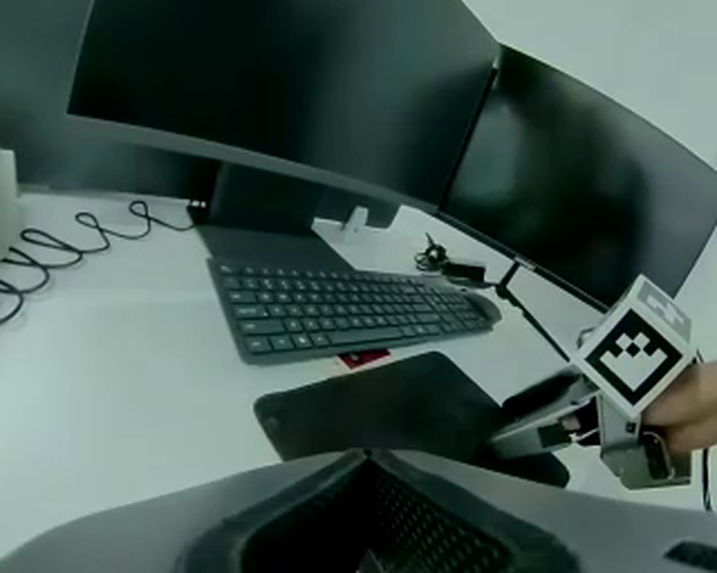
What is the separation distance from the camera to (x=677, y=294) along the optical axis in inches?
20.53

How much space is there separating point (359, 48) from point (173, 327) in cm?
36.4

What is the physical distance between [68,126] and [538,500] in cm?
37.8

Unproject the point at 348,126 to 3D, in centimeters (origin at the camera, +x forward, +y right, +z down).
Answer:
(39.9, -1.3, -20.1)

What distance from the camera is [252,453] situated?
20.6 cm

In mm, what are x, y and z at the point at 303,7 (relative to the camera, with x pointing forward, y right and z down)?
(288, -58, -288)

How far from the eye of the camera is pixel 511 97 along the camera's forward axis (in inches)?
21.90

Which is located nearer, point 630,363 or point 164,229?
point 630,363

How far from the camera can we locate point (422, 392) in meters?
0.327

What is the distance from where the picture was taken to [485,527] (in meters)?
0.061

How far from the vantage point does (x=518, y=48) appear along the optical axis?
77.2cm

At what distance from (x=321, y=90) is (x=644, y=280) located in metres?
0.371

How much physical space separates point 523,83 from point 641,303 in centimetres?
54.0

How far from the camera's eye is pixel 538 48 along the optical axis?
73.3 centimetres

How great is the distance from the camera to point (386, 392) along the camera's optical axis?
1.000ft

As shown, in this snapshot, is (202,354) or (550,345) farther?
(550,345)

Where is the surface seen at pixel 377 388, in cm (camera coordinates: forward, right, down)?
(30.6, 1.8, 9.5)

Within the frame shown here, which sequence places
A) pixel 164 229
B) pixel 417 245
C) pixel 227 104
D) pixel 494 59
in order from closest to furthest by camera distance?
pixel 227 104, pixel 164 229, pixel 494 59, pixel 417 245

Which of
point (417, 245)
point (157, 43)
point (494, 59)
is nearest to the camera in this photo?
point (157, 43)

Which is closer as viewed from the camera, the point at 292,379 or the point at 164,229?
the point at 292,379

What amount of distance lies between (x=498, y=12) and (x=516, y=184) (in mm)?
669

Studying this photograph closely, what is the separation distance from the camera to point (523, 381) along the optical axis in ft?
1.438

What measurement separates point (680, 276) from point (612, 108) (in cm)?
35.2
